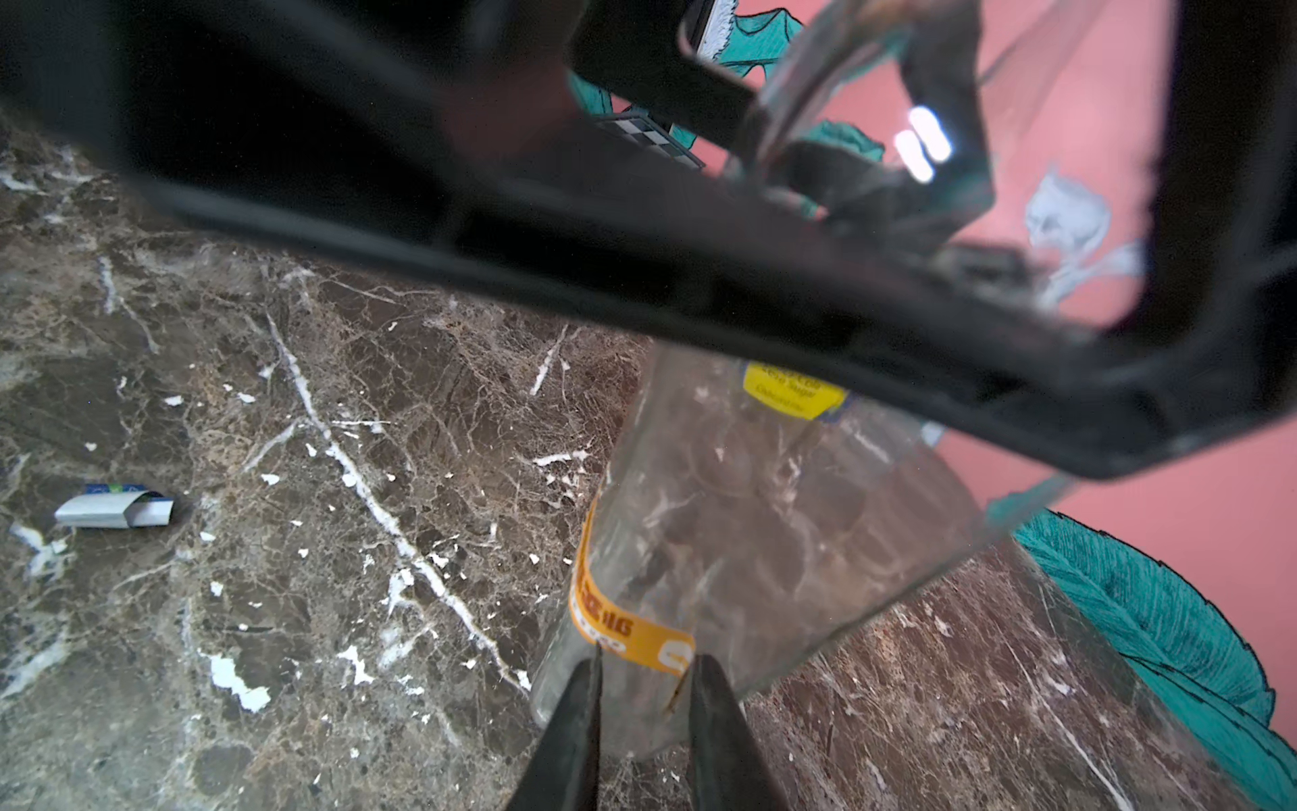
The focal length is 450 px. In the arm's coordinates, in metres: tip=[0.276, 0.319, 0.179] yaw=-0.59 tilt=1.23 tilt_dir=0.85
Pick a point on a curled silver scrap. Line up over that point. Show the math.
Curled silver scrap: at (116, 509)
Going straight down, the gripper lands at: (522, 779)
Error right in the image ≈ -0.194 m
Error up in the image ≈ 0.078 m
Image right, in the arm's axes = (cos(yaw), sin(yaw)) = (cos(-0.59), sin(-0.59)) = (0.831, -0.556)
Image up, in the arm's axes = (-sin(yaw), cos(yaw)) = (0.556, 0.831)
Move = error right × image right + error up × image up = -0.194 × (0.831, -0.556) + 0.078 × (0.556, 0.831) = (-0.118, 0.173) m
Target = tip + move = (0.276, 0.319) + (-0.118, 0.173) = (0.158, 0.492) m
Distance to move = √((-0.118)² + 0.173²) = 0.209 m
Lined up already (within 0.02 m)? 0.209 ≥ 0.02, so no
